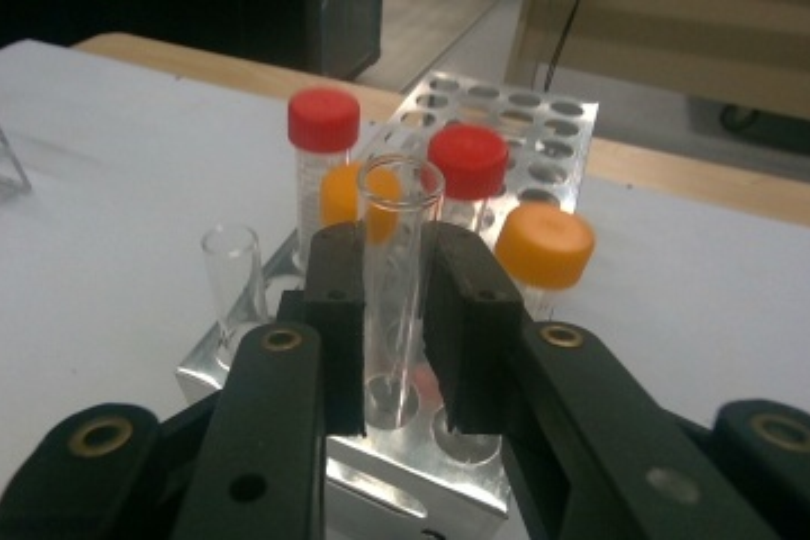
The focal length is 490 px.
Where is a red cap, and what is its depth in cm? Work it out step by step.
Location: (322, 106)
Endpoints: (289, 120), (358, 120)
Apparent size = 358 - 289 = 69 px
Actual size ≈ 2.0 cm
Depth = focal length × actual size / apparent size = 490 × 2.0 / 69 = 14.2 cm
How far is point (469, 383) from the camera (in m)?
0.08
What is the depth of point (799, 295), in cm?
27.7
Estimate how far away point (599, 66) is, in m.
1.29
